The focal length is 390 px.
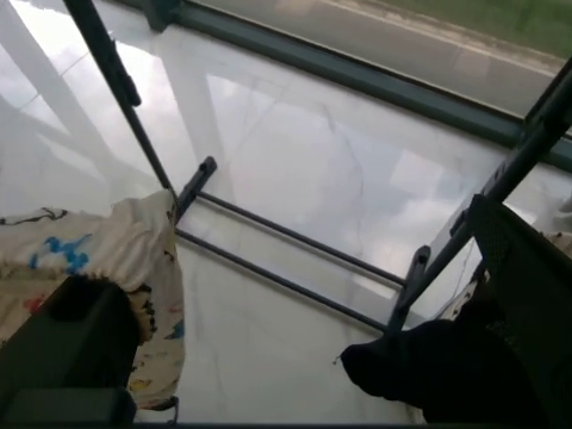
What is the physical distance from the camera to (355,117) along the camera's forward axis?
1.425 meters

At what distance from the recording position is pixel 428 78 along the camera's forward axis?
4.535 feet

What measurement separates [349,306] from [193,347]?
450 mm

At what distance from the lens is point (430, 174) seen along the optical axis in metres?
1.312

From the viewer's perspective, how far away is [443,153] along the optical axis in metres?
1.348

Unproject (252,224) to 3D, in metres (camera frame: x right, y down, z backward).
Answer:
(-0.106, 0.032, -1.239)

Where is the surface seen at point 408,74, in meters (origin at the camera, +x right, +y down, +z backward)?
(0.449, -0.513, -1.406)

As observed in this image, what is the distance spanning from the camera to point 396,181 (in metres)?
1.300

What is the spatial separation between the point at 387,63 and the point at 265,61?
0.485 m

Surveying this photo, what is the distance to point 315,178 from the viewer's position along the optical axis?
1314 mm

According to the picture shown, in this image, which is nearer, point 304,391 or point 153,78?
point 304,391

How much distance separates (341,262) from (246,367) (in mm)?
405

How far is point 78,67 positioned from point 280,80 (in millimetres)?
834

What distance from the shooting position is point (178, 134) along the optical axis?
4.629 ft

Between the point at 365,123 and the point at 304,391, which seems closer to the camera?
the point at 304,391

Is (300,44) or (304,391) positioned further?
(300,44)

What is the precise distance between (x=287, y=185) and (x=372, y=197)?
283 mm

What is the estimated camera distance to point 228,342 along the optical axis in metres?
1.067

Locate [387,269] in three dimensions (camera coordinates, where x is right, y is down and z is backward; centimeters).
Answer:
(30.9, 16.7, -116.2)

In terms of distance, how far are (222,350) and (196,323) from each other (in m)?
0.108

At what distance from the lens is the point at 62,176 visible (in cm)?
132.5
